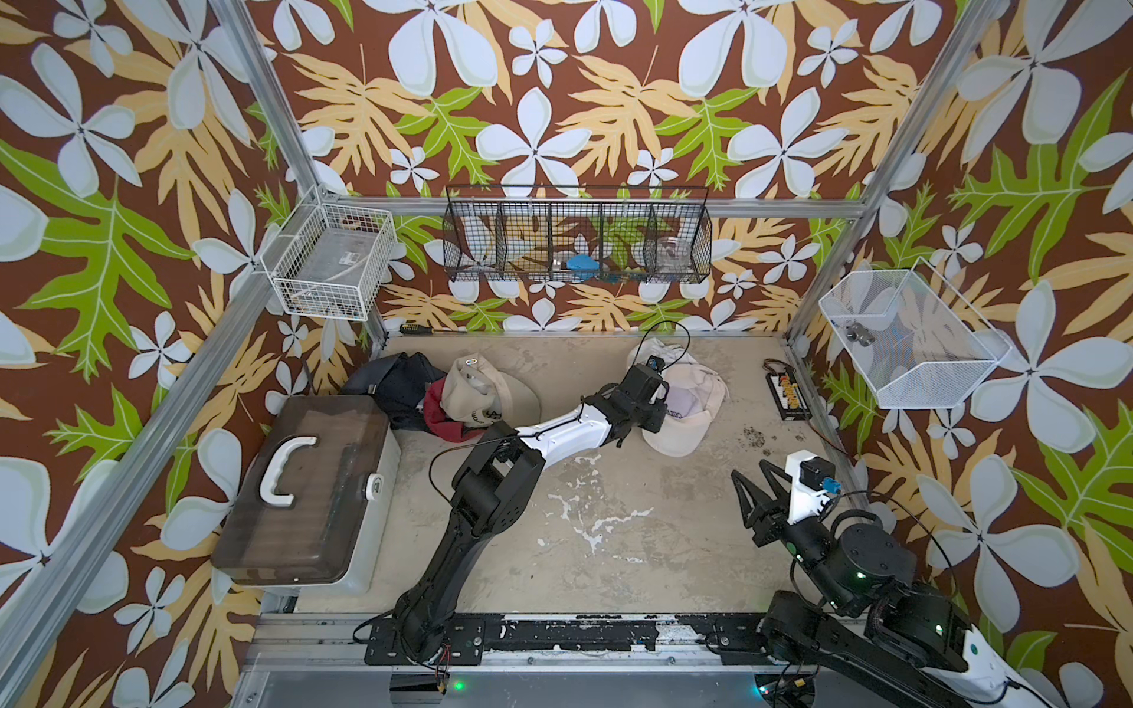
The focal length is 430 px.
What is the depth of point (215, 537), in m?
0.662
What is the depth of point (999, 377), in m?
0.663
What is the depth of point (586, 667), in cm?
74.1
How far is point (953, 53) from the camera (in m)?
0.728
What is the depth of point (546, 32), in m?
0.719
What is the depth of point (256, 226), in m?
0.774
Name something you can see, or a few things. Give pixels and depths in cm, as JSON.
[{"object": "maroon baseball cap", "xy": [447, 429], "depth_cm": 90.2}, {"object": "black baseball cap", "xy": [400, 380], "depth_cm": 102.5}, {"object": "white mesh basket", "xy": [919, 344], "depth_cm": 81.9}, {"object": "white wire basket", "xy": [324, 261], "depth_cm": 86.8}, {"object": "black orange device", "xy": [790, 396], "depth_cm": 107.5}, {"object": "blue object in basket", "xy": [583, 265], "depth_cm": 96.2}]
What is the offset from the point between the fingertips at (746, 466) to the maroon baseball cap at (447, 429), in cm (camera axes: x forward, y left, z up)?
25.1, 51.9, 2.7
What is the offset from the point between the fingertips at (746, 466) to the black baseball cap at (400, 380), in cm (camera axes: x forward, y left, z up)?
37.4, 66.1, 12.7
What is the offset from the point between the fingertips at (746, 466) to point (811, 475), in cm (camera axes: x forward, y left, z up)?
-13.2, -2.3, 1.7
